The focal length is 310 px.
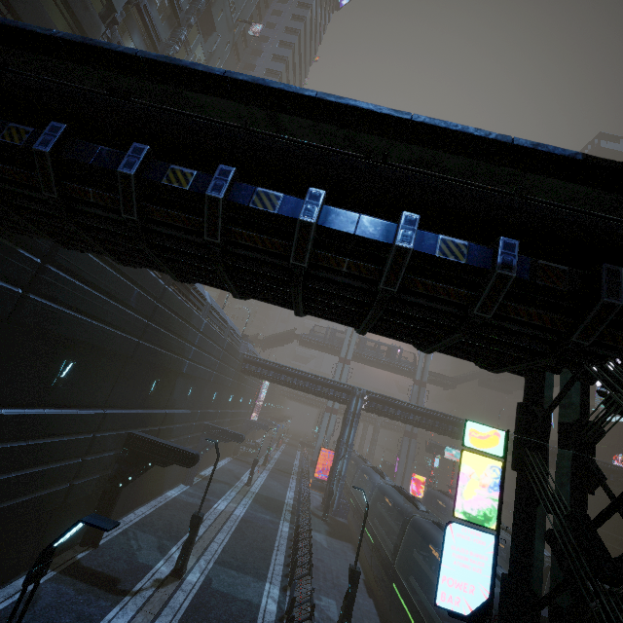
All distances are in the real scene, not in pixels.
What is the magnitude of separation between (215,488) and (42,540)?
16.6m

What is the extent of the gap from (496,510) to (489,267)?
182 inches

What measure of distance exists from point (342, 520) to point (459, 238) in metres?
31.9

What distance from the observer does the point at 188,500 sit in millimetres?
22484

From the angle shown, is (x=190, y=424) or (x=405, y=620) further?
(x=190, y=424)

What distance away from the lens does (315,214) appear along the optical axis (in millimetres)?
4215

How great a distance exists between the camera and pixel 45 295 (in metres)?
8.97

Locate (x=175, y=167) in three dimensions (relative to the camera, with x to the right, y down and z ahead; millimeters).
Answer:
(-1992, -2107, 4570)

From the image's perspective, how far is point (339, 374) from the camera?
184 feet

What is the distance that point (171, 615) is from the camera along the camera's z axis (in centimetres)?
1154

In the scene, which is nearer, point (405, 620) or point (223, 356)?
point (405, 620)

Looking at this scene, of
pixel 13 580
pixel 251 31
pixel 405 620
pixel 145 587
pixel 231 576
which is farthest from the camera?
pixel 251 31

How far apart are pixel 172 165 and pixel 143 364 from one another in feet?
43.5

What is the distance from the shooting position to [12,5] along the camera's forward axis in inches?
552

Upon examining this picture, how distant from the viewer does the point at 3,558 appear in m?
10.3

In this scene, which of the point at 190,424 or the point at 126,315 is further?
the point at 190,424

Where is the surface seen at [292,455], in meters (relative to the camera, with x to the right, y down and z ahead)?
(-3.58, 27.11, 58.81)

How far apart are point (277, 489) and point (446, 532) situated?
1235 inches

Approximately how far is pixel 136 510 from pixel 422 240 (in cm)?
2276

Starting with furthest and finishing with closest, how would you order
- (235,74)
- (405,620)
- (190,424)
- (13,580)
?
(190,424) → (405,620) → (13,580) → (235,74)

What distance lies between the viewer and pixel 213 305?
901 inches

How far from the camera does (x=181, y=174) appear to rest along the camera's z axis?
4535 millimetres

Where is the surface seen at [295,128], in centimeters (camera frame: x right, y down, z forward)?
(-24, -272, 462)
